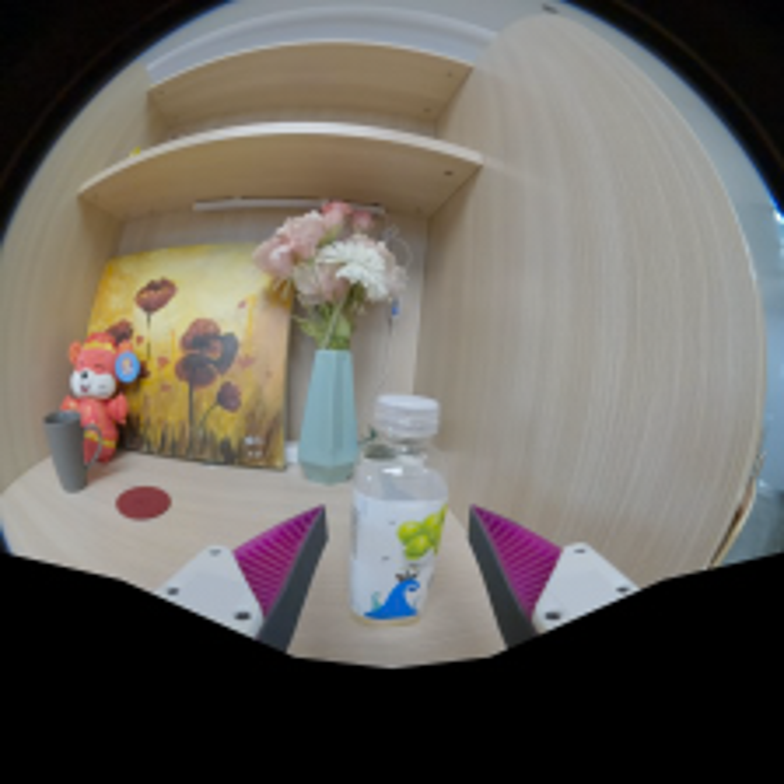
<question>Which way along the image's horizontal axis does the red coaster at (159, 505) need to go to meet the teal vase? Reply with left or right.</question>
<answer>right</answer>
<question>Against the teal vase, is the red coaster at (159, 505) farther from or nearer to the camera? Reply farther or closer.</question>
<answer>closer</answer>
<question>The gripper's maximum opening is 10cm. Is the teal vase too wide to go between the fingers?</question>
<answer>nope</answer>
